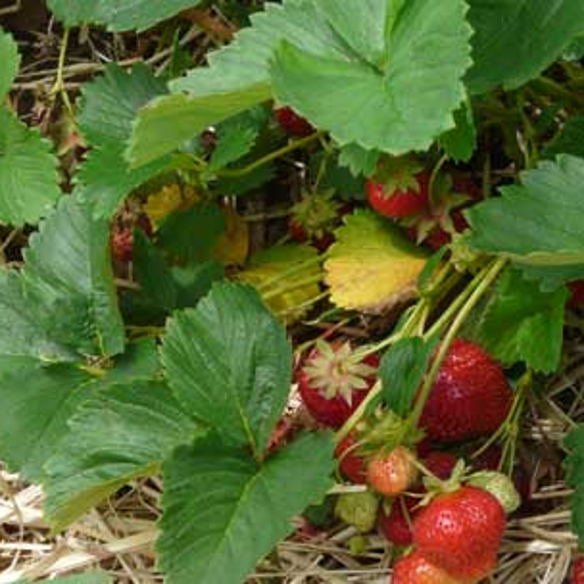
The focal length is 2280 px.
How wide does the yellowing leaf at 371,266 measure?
About 34 mm

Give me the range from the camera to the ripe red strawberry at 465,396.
About 764 mm

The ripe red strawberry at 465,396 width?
About 27 mm

